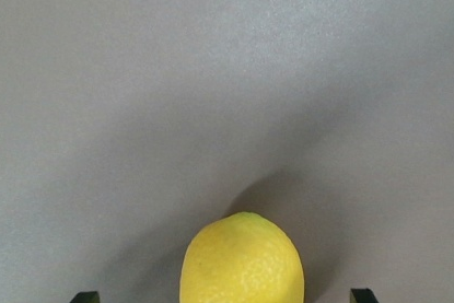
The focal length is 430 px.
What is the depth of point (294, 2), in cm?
22.9
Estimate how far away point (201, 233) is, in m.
0.22
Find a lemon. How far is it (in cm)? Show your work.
Pixel: (241, 295)
Edge pixels: (179, 295), (304, 295)
Size in the image = 304 - 179 = 125 px
Real size ≈ 6.1 cm
Depth = focal length · real size / size in the image = 430 · 6.1 / 125 = 21.0 cm
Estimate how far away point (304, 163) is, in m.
0.24
